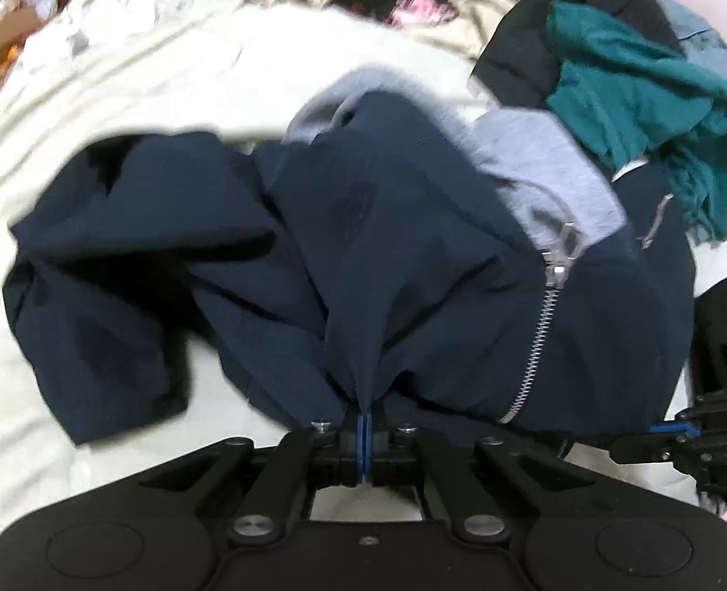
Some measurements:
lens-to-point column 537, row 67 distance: 48.4cm.
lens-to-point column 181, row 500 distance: 6.1cm.
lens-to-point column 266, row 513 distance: 6.1cm.
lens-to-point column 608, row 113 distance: 46.8cm.
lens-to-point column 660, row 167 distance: 52.3cm.
